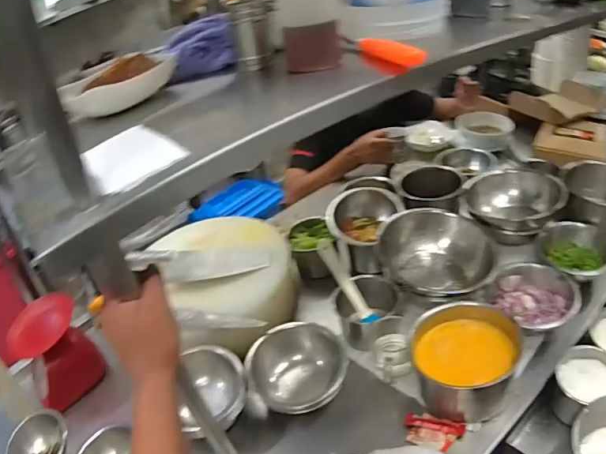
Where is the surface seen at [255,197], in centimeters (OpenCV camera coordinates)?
(-20.8, -13.0, 212.1)

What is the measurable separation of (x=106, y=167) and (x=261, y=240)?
57.8 centimetres

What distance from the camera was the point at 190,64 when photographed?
2.072ft

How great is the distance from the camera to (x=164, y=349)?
1.386 feet

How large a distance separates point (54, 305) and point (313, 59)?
2.137ft

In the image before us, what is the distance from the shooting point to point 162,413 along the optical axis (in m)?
0.39

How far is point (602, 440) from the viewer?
2.184 ft

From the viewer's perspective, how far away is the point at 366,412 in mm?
750

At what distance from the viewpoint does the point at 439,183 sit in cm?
107.4

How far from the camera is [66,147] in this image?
36.4 centimetres

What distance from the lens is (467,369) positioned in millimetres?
652

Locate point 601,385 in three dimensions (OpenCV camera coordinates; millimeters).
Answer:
(477, 253, 647)

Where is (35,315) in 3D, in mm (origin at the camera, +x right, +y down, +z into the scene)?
(-520, 149, 819)

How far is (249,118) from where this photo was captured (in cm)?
63.9

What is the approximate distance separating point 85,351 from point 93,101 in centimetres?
50.0
